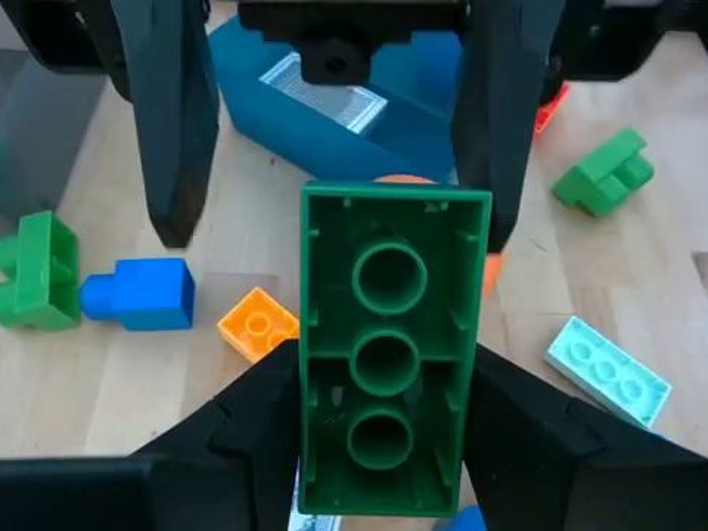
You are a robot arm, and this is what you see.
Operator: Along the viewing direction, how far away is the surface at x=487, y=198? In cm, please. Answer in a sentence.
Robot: The range from the camera to the surface at x=487, y=198 is 8 cm.
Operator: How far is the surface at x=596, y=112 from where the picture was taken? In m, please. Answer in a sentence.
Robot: The surface at x=596, y=112 lies at roughly 0.40 m from the camera.
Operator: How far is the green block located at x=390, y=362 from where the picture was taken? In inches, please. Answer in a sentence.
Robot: The green block located at x=390, y=362 appears at a camera distance of 4 in.
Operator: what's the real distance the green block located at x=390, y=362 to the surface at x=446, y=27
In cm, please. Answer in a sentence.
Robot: The real-world distance between the green block located at x=390, y=362 and the surface at x=446, y=27 is approximately 10 cm.
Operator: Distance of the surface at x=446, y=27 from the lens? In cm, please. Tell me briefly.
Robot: The surface at x=446, y=27 sits 14 cm from the camera.
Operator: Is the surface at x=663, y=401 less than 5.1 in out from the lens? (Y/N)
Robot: N
